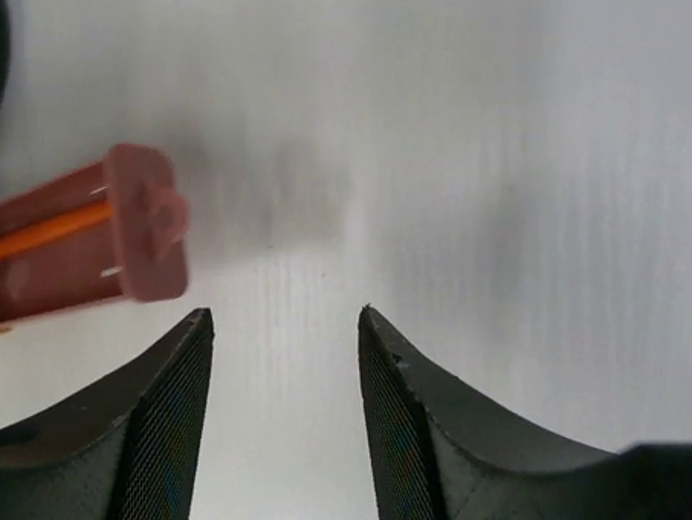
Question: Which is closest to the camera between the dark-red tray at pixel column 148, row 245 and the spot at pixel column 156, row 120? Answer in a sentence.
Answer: Looking at the dark-red tray at pixel column 148, row 245 and the spot at pixel column 156, row 120, the camera sits closer to the dark-red tray at pixel column 148, row 245.

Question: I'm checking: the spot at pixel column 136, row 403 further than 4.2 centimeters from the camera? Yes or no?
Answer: Yes.

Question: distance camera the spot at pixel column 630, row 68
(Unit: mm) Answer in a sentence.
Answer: The depth of the spot at pixel column 630, row 68 is 179 millimeters.

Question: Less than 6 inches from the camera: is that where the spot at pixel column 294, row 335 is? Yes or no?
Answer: No.

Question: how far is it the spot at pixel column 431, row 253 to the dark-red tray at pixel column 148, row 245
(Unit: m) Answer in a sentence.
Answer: A string stretched from the spot at pixel column 431, row 253 to the dark-red tray at pixel column 148, row 245 would measure 0.095 meters.

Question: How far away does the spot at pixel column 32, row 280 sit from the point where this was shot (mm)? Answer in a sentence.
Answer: Measured from the camera, the spot at pixel column 32, row 280 is 206 millimeters away.

